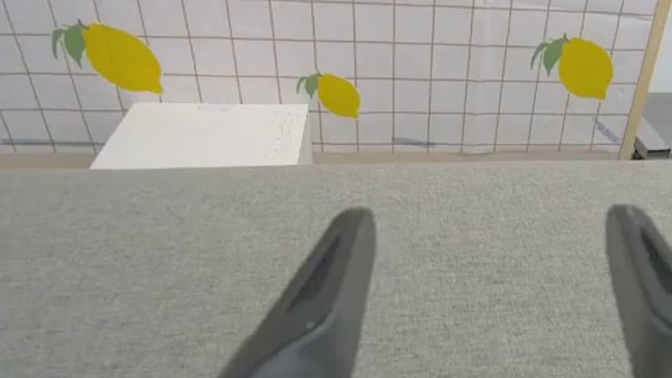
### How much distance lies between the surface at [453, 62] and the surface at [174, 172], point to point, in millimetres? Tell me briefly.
Best guess: 542 millimeters.

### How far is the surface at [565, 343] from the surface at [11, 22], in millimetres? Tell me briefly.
roughly 793 millimeters

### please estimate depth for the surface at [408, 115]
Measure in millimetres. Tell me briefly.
846 millimeters or so.

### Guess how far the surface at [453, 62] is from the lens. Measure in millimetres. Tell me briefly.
Estimated at 794 millimeters.

